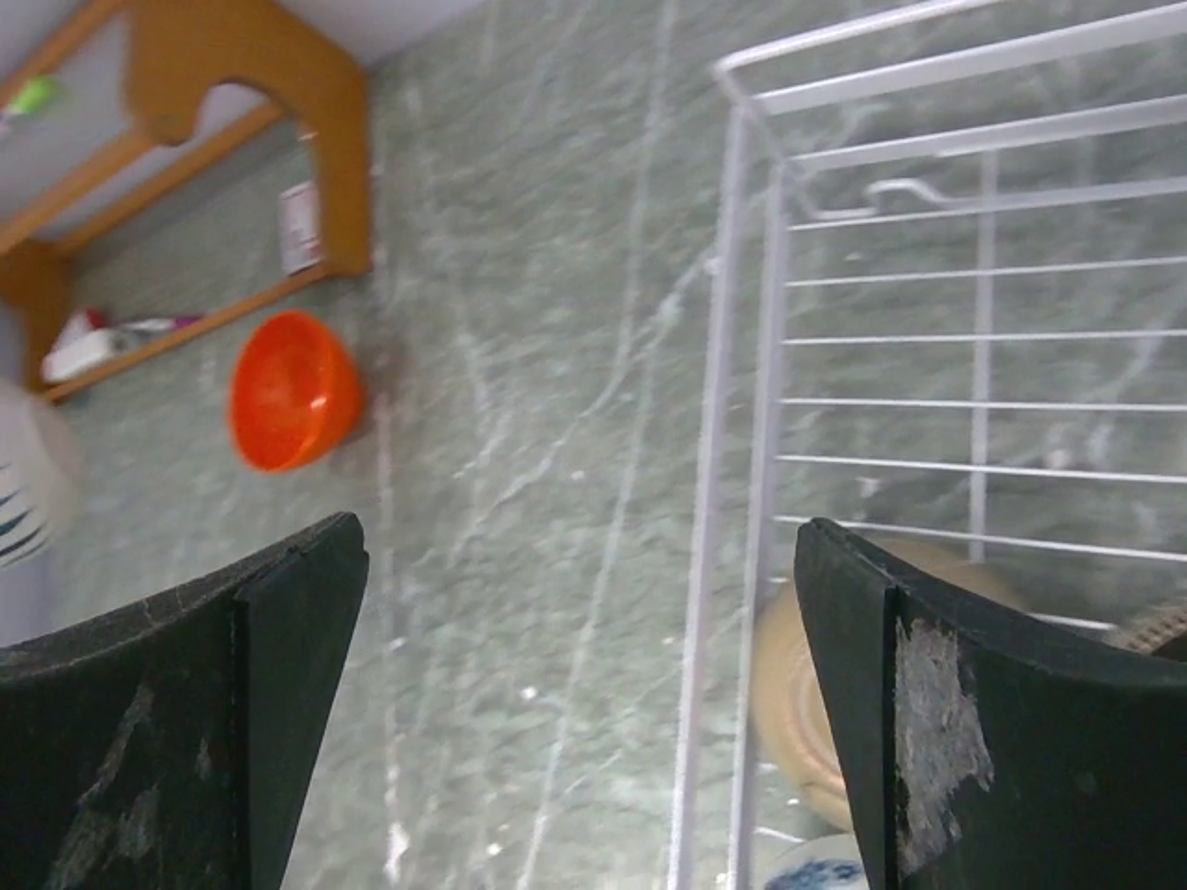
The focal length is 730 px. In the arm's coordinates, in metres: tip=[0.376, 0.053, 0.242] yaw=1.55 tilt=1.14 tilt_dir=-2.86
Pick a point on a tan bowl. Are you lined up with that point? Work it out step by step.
Tan bowl: at (789, 714)
Going straight down, the gripper lands at: (868, 548)
Gap right in the picture ~ -0.005 m
Gap up in the picture ~ -0.058 m
Picture right, in the arm's axes = (cos(yaw), sin(yaw)) = (cos(1.55), sin(1.55)) = (0.021, 1.000)
Picture up, in the arm's axes = (-sin(yaw), cos(yaw)) = (-1.000, 0.021)
Move = gap right * picture right + gap up * picture up = -0.005 * (0.021, 1.000) + (-0.058) * (-1.000, 0.021) = (0.058, -0.006) m
New position = tip + move = (0.376, 0.053) + (0.058, -0.006) = (0.434, 0.047) m
Length of the move = sqrt(0.058**2 + (-0.006)**2) = 0.058 m
Lined up (within 0.02 m)? 0.058 >= 0.02, so no
